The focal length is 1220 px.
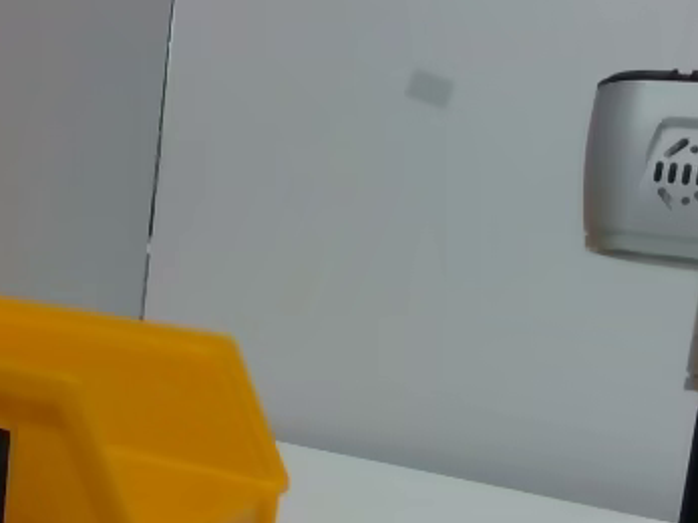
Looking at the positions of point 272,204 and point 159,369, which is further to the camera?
point 272,204

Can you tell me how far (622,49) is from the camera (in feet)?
2.73

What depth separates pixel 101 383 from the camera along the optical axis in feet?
1.83

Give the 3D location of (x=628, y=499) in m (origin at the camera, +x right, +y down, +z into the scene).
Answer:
(0.190, 0.163, 0.851)

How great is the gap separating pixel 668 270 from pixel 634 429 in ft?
0.36

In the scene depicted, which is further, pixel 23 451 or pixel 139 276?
pixel 139 276

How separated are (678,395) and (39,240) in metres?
0.44

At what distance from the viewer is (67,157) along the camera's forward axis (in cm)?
78.9

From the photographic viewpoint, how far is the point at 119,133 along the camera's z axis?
2.797ft

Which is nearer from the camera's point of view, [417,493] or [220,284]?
[417,493]

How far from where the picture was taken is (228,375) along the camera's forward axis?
21.38 inches

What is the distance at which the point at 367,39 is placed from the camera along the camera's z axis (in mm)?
870

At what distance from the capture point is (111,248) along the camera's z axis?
2.833 feet

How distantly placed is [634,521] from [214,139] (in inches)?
15.52

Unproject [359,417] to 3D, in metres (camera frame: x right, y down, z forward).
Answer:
(0.007, 0.114, 0.890)

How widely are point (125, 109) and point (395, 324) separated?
245 millimetres

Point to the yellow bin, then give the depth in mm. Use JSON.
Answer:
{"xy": [53, 463], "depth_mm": 426}

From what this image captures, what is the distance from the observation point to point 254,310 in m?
0.90
